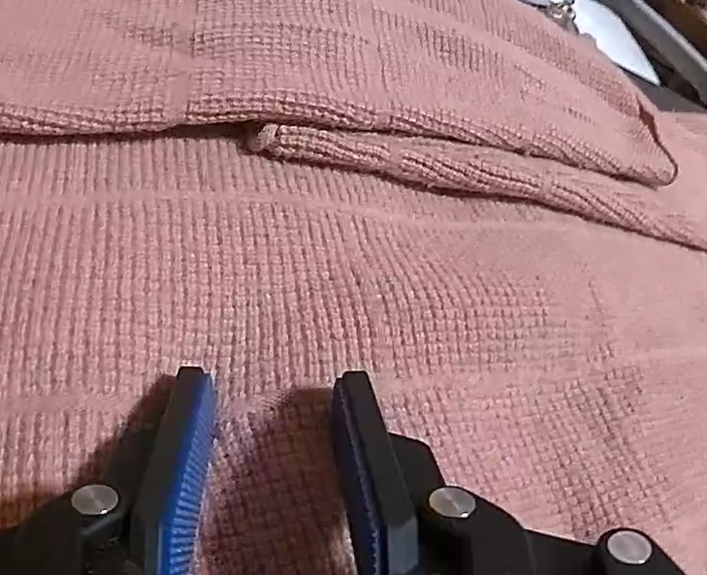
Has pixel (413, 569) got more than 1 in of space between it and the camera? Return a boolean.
true
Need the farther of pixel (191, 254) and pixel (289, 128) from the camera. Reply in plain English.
In this photo, of pixel (191, 254) and pixel (289, 128), the more distant one is pixel (289, 128).
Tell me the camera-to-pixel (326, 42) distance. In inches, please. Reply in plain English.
The depth of pixel (326, 42) is 8 in.
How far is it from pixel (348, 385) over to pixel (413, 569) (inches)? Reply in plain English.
From pixel (348, 385) to pixel (413, 569) it is 2 in.
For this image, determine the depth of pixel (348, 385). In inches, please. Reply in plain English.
The distance from the camera to pixel (348, 385) is 5 in.
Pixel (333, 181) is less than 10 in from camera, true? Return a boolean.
true
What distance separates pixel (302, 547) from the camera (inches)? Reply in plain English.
Seen from the camera, pixel (302, 547) lies at a depth of 4 in.
